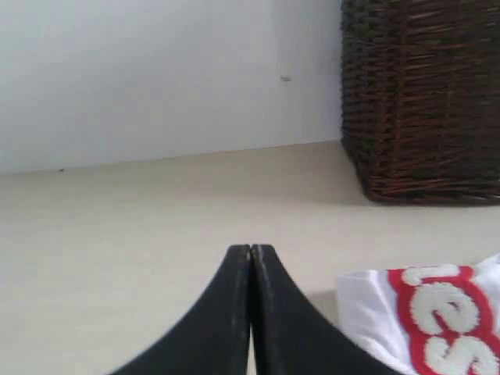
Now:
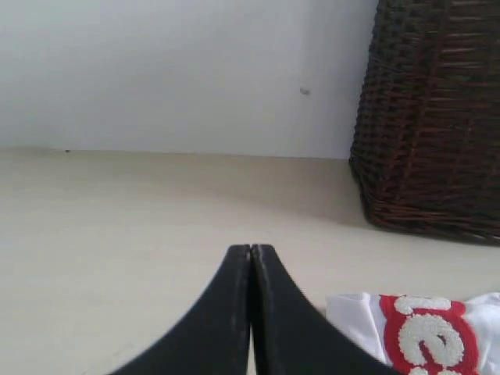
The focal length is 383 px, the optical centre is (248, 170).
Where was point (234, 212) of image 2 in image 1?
[234, 211]
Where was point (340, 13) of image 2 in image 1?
out of view
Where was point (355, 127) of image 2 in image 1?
[342, 107]
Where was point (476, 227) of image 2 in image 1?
[475, 187]
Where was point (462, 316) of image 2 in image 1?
[471, 279]
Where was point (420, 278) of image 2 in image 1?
[426, 247]
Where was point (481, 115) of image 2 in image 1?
[460, 75]
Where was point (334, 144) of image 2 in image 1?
[323, 127]
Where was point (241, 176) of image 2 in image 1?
[236, 175]
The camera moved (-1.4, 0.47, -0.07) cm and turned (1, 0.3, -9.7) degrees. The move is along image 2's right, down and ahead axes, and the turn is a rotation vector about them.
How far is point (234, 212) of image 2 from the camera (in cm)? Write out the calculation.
Match in image 1: (234, 211)
Lens distortion: small
Without the rotation = (234, 211) rotated by (-1, -0.3, 9.7) degrees = (225, 215)
Shift in x = 225 − 234 = -9 px, too small to triangulate
Depth ≈ 54.0 cm
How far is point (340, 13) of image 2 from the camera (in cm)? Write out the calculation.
Match in image 1: out of view, so can't triangulate
Depth ≈ 59.0 cm
